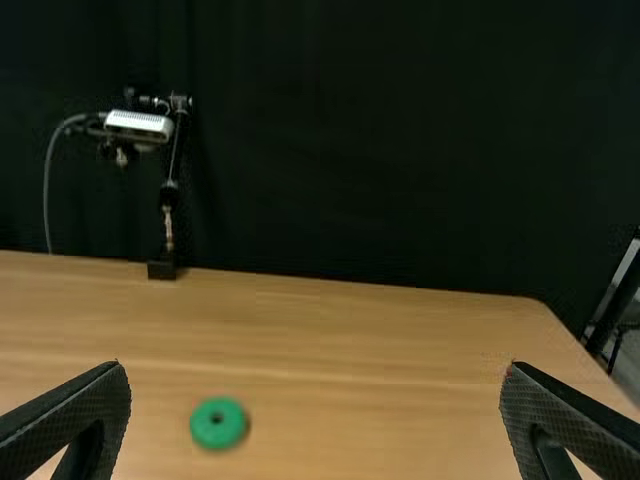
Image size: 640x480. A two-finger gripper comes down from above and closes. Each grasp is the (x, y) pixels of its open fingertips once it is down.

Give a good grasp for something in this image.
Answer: [[181, 432], [253, 423]]

